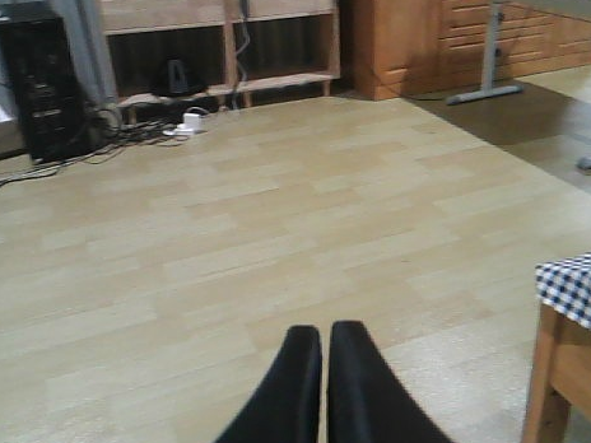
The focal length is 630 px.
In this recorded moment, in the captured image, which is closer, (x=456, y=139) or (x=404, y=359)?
(x=404, y=359)

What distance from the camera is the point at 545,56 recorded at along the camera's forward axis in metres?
3.641

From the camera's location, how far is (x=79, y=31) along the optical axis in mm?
3227

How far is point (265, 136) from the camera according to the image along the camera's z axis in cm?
291.7

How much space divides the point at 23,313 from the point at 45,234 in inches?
18.39

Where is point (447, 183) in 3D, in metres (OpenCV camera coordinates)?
(0.582, -0.144, 2.379)

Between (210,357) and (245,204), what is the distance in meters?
0.842

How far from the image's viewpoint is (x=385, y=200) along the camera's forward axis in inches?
89.77

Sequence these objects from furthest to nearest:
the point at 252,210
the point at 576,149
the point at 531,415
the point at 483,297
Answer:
the point at 576,149, the point at 252,210, the point at 483,297, the point at 531,415

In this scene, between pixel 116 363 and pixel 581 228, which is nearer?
pixel 116 363

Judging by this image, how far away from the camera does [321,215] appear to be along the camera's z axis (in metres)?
2.190

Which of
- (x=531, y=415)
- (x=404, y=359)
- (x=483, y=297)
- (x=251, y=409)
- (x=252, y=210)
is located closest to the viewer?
(x=251, y=409)

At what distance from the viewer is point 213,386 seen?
4.809 ft

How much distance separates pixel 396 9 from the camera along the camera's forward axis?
314.7cm

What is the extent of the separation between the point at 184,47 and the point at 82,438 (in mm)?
2471

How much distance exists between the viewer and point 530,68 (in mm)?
3632

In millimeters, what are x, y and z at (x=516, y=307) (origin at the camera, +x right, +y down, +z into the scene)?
(588, 229, 1659)

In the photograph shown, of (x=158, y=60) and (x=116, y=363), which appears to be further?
(x=158, y=60)

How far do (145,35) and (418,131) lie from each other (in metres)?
1.506

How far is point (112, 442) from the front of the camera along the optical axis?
1340 mm

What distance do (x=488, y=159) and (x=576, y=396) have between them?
166.5 cm

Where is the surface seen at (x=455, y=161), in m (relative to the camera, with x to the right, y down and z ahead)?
(0.660, -0.250, 2.567)

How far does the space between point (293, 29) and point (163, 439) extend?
270.6 centimetres
